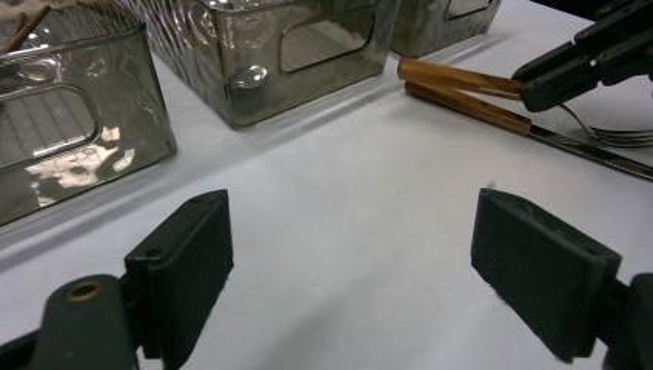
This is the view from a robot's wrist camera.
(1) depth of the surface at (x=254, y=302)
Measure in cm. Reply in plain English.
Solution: From the lens, the surface at (x=254, y=302) is about 14.7 centimeters away.
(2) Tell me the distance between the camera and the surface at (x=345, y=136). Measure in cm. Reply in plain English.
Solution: In this image, the depth of the surface at (x=345, y=136) is roughly 23.2 centimeters.
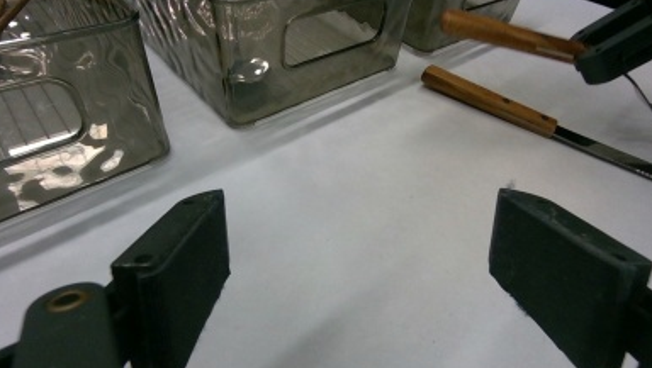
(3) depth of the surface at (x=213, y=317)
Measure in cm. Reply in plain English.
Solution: From the lens, the surface at (x=213, y=317) is about 14.6 centimeters away.
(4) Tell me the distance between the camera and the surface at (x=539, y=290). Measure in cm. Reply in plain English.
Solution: In this image, the depth of the surface at (x=539, y=290) is roughly 8.0 centimeters.
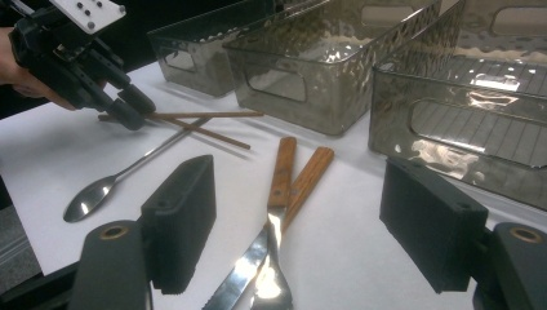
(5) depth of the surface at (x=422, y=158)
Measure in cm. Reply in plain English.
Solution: From the lens, the surface at (x=422, y=158) is about 22.0 centimeters away.
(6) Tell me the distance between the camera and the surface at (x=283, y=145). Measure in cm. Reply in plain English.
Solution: In this image, the depth of the surface at (x=283, y=145) is roughly 25.8 centimeters.
